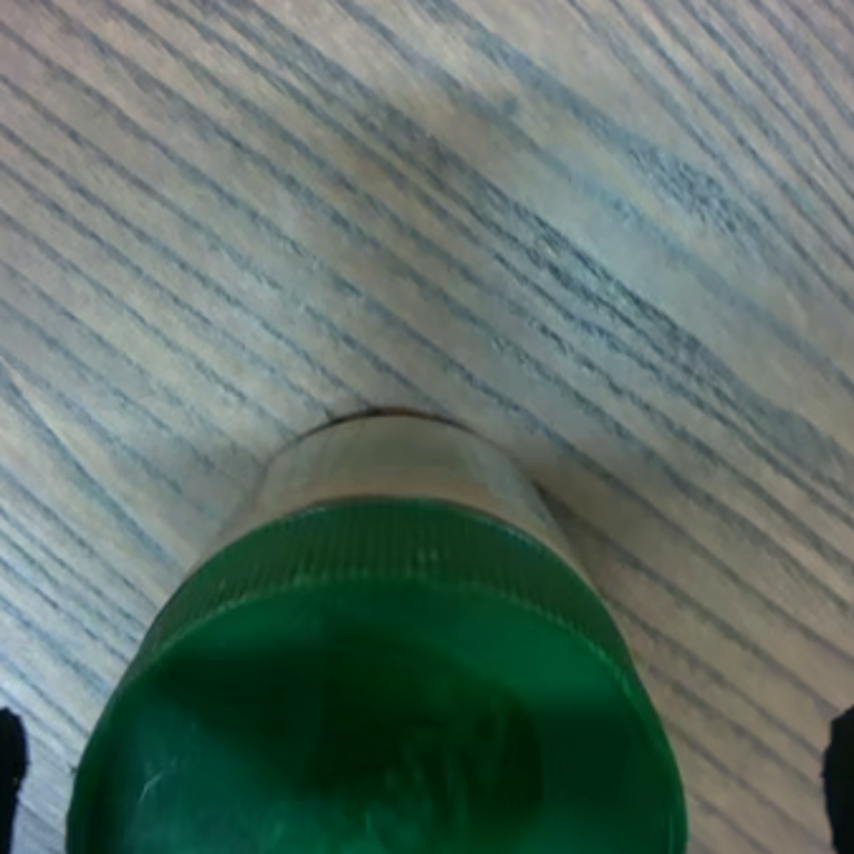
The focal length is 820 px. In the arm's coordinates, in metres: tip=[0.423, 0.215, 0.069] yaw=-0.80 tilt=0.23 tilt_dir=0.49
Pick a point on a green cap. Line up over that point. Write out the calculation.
Green cap: pixel (377, 739)
Where the gripper would land: (438, 744)
Offset right in the image ≈ -0.006 m
Offset up in the image ≈ 0.008 m
Image right, in the arm's axes = (cos(yaw), sin(yaw)) = (cos(-0.80), sin(-0.80)) = (0.697, -0.717)
Image up, in the arm's axes = (-sin(yaw), cos(yaw)) = (0.717, 0.697)
Move = offset right × image right + offset up × image up = -0.006 × (0.697, -0.717) + 0.008 × (0.717, 0.697) = (0.002, 0.010) m
Target = tip + move = (0.423, 0.215) + (0.002, 0.010) = (0.425, 0.225) m
Distance to move = √(0.002² + 0.010²) = 0.010 m
Already lined up (within 0.02 m)? 0.010 < 0.02, so yes
